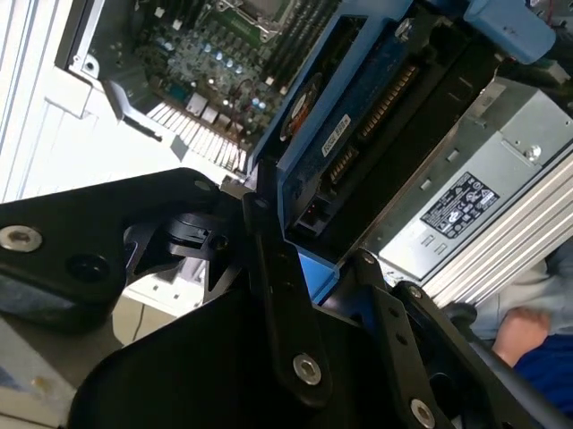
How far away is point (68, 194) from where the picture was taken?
0.266ft

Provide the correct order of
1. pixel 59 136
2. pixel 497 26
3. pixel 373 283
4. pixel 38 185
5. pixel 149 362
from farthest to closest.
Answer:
pixel 38 185 → pixel 59 136 → pixel 373 283 → pixel 497 26 → pixel 149 362

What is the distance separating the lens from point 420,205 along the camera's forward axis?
0.362 metres

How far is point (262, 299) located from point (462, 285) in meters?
0.650

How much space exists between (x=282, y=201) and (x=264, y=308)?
2.54 inches

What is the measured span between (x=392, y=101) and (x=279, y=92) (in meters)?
0.353

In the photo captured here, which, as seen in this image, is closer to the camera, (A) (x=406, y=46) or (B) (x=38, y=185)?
(A) (x=406, y=46)

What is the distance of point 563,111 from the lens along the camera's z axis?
310 mm

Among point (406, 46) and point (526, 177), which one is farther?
point (526, 177)

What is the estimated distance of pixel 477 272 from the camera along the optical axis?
0.618 meters

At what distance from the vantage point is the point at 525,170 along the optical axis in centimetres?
33.6

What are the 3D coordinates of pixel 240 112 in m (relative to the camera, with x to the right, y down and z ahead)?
(-0.056, -0.127, 0.447)

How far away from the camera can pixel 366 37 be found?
129 millimetres

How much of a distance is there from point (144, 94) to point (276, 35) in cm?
16.3

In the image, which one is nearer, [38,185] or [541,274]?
[38,185]

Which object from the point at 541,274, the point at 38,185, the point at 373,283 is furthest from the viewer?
the point at 541,274

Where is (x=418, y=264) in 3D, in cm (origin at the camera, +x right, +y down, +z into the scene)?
(14.6, 5.8, 38.7)

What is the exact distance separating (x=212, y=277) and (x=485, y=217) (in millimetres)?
341

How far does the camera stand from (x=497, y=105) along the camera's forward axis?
1.095ft

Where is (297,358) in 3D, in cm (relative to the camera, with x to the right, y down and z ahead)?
(0.2, 2.8, 6.7)

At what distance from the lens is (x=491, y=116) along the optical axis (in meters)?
0.333

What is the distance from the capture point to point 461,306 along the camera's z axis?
0.656 meters

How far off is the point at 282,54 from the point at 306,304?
0.393 metres
